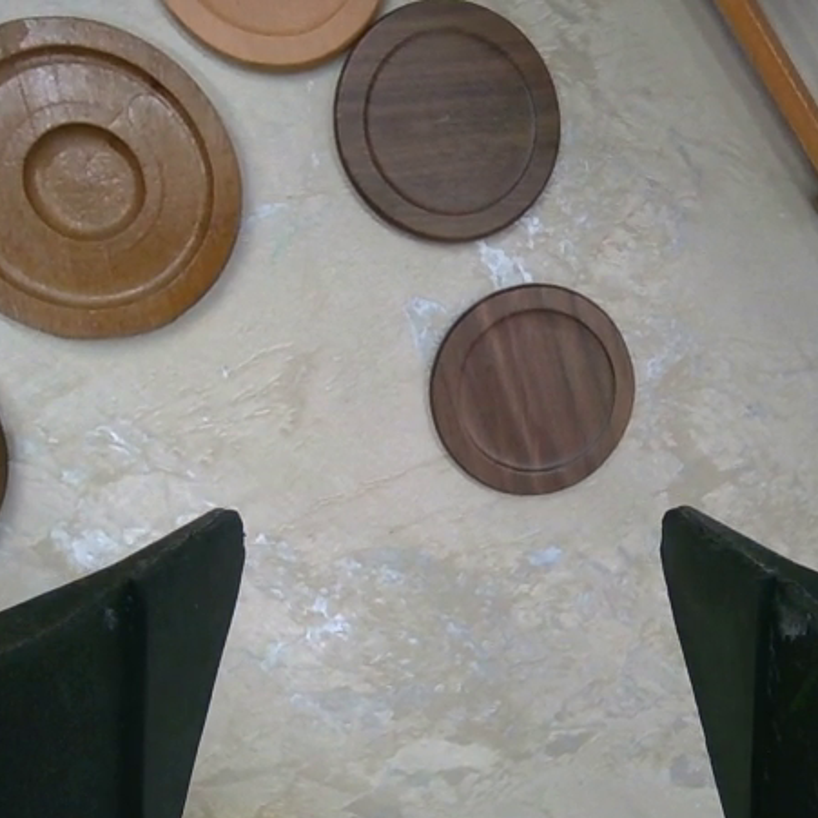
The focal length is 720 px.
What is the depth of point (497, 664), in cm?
33.0
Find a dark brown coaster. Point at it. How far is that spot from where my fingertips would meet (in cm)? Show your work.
Where the fingertips would meet: pixel (450, 520), depth ≈ 15.0 cm
Dark brown coaster: pixel (447, 98), depth ≈ 27.6 cm
Forward = object depth − fingertip depth = 27.6 − 15.0 = 12.6 cm
Right of the fingertips ≈ -0.3 cm
Down from the fingertips ≈ -15.0 cm
Total distance = √(forward² + right² + down²) = √(12.6² + (-0.3)² + (-15.0)²) = 19.6 cm
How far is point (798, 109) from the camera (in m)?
0.28
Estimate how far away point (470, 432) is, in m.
0.30
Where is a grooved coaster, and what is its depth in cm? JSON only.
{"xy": [75, 167], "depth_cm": 25.6}
